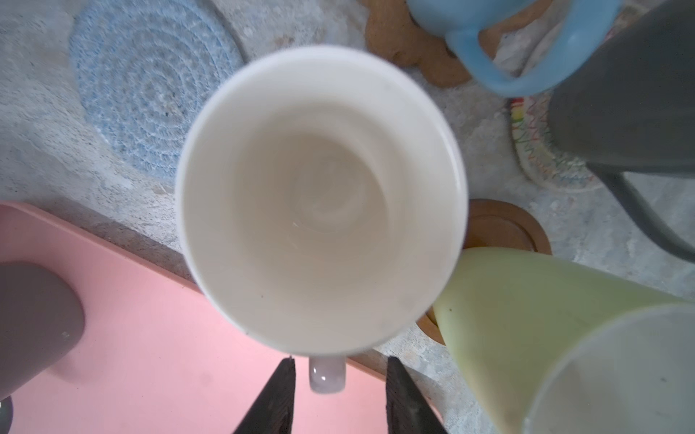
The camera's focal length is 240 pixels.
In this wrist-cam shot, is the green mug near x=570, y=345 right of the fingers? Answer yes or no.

yes

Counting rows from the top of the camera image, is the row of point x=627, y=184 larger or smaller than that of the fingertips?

smaller

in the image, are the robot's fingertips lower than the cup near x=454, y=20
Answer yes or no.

yes

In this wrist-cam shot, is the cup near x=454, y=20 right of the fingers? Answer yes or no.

yes

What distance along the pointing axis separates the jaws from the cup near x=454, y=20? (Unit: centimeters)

8.6

